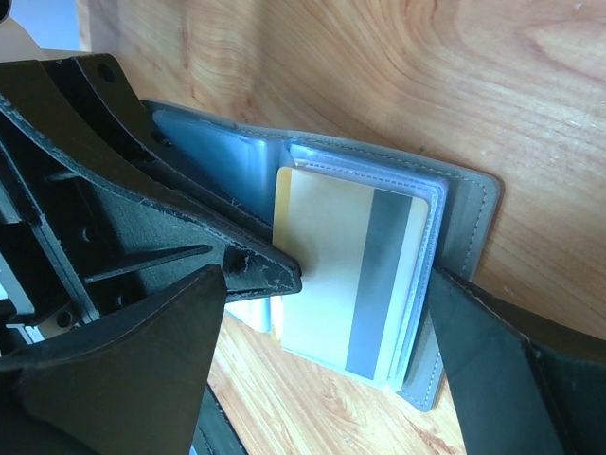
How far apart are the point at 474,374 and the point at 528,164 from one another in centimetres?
6.2

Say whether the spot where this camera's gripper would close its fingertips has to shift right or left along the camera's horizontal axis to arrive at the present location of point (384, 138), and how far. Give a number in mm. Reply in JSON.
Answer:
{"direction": "right", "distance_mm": 27}

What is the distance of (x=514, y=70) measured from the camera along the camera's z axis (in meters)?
0.113

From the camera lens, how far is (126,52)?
0.389 metres

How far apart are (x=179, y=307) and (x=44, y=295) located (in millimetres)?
85

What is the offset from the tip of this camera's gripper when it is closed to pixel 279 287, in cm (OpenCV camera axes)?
(-1.3, 0.5, 0.3)

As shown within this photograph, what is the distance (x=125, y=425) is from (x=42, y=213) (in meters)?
0.097

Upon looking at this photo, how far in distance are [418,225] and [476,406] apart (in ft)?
0.191

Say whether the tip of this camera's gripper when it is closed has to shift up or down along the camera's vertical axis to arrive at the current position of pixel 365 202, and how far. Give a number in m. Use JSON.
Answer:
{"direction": "up", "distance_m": 0.026}

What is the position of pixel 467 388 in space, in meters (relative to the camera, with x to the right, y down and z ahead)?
(0.044, 0.043, 0.105)

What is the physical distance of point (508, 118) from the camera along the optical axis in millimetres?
117

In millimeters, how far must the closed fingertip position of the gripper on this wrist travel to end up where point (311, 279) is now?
10

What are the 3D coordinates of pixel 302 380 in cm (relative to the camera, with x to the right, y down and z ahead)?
(0.0, 9.4, 25.0)

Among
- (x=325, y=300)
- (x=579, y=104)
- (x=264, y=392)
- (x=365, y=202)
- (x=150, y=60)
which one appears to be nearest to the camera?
(x=579, y=104)

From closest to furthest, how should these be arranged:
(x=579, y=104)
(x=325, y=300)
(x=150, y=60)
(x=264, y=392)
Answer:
(x=579, y=104) < (x=325, y=300) < (x=264, y=392) < (x=150, y=60)

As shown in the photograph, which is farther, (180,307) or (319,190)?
(319,190)

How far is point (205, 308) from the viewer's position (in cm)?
12.2

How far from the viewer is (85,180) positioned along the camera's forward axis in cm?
15.2

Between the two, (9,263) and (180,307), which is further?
(9,263)

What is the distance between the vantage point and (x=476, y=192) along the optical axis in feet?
0.415

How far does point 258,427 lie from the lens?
318 millimetres

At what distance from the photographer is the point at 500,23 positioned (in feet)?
0.372

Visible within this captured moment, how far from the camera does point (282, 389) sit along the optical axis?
272mm

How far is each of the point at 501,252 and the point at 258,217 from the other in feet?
0.297

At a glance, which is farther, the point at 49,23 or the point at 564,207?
the point at 49,23

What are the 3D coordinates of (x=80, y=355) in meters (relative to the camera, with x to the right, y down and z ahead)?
(-0.036, 0.021, 0.069)
